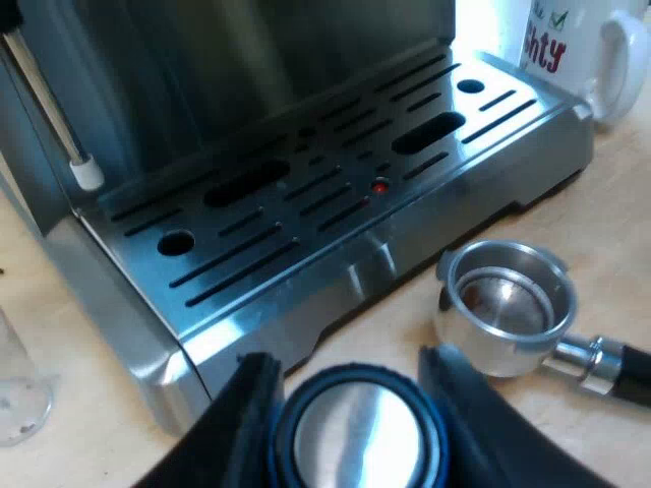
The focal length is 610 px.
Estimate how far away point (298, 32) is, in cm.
37.1
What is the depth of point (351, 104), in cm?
40.3
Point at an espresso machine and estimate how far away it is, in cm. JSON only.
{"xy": [336, 193], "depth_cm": 34.5}
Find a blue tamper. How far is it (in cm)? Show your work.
Position in the image: (361, 432)
Edge pixels: (278, 425), (444, 425)
Size in pixels = 444 - 278 = 166 px
True size ~ 2.4 cm
Depth = focal length * true size / size in pixels = 610 * 2.4 / 166 = 8.8 cm
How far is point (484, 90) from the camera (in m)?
0.406
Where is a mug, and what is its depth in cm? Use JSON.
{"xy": [585, 51], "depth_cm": 44.2}
